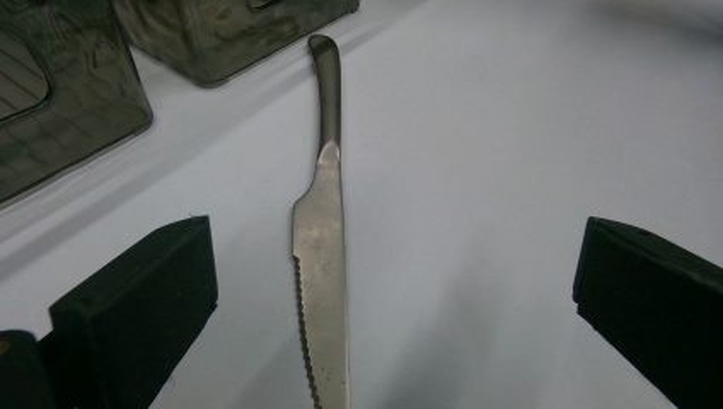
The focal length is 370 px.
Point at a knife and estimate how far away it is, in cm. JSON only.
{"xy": [319, 259], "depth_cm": 14.4}
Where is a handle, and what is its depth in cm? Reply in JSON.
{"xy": [323, 46], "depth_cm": 23.4}
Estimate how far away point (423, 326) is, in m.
0.13
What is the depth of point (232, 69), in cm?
20.7
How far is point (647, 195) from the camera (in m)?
0.19
